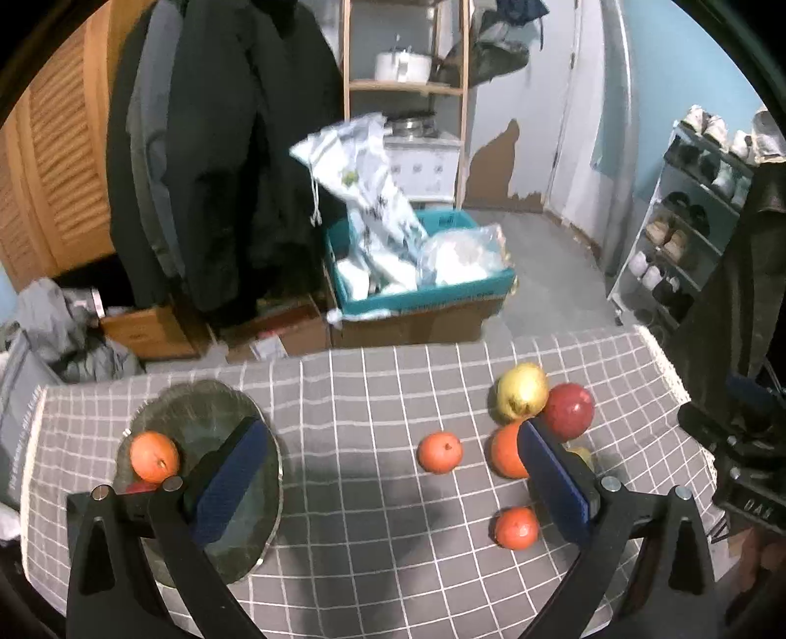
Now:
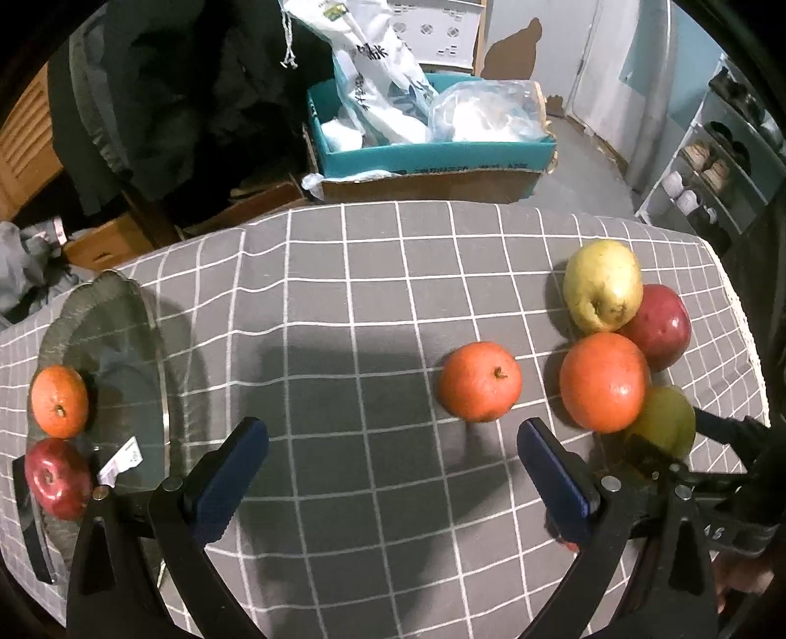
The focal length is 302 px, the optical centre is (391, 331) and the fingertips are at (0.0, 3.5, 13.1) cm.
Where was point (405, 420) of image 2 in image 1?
[400, 473]
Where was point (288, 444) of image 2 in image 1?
[338, 485]
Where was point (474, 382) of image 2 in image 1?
[434, 452]
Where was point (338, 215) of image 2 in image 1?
[360, 358]
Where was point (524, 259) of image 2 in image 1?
[474, 379]
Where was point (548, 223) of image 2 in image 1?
[492, 352]
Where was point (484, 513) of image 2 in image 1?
[447, 525]
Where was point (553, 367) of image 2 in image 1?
[489, 443]
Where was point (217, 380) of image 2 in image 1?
[295, 451]
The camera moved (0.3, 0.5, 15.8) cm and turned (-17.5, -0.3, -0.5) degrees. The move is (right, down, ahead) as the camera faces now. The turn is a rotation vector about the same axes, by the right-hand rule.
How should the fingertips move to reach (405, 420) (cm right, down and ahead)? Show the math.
Same point in image 1: (400, 473)
Lens distortion: too large to triangulate
Depth by eye ~ 16.6 cm
Right of the camera = (x - centre x) * depth / focal length = (405 - 391) * 16.6 / 302 = 0.8 cm
Down from the camera = (y - centre y) * depth / focal length = (420 - 331) * 16.6 / 302 = 4.9 cm
From the fingertips = (right, down, depth) - fingertips = (0.8, 4.9, 16.6) - (0.0, 3.5, 13.1) = (0.8, 1.4, 3.5) cm
Between the fingers? no
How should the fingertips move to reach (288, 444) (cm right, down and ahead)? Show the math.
Same point in image 1: (338, 485)
Lens distortion: too large to triangulate
Depth by eye ~ 14.4 cm
Right of the camera ~ -5.4 cm
Down from the camera ~ 5.9 cm
From the fingertips = (right, down, depth) - fingertips = (-5.4, 5.9, 14.4) - (0.0, 3.5, 13.1) = (-5.4, 2.4, 1.3) cm
Between the fingers? no
